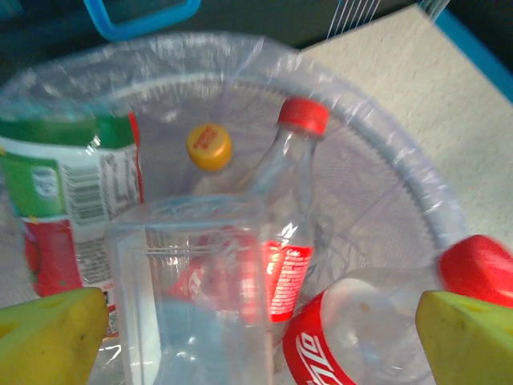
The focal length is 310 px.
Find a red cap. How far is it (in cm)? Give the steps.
Position in the image: (307, 114)
Endpoints: (282, 107), (327, 121)
Size in the image = sqrt((327 - 282)**2 + (121 - 107)**2) = 47 px
Actual size ~ 2.9 cm
Depth = focal length * actual size / size in the image = 310 * 2.9 / 47 = 19.1 cm
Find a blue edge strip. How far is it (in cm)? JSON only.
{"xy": [483, 59], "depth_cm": 62.9}
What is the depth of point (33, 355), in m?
0.065
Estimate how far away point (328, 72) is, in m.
0.196
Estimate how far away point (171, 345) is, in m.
0.147
